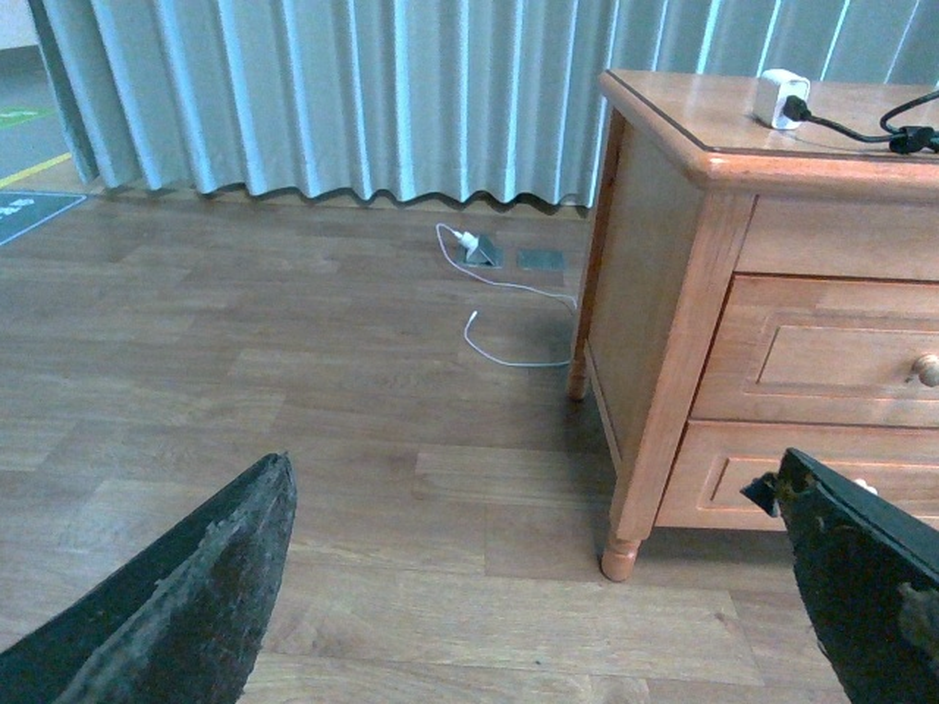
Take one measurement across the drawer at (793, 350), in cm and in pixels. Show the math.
Actual span ≈ 18.2 cm
Edge pixels: (713, 347), (923, 356)
Apparent span = √((923 − 713)² + (356 − 347)²) = 210 px
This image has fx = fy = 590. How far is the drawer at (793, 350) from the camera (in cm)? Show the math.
Depth = focal length × actual span / apparent span = 590 × 18.2 / 210 = 51.1 cm
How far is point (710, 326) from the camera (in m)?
0.48
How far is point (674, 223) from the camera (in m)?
0.49
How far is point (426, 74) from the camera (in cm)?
158.1
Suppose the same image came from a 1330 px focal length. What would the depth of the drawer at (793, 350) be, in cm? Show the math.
Depth = focal length × actual span / apparent span = 1330 × 18.2 / 210 = 115.3 cm
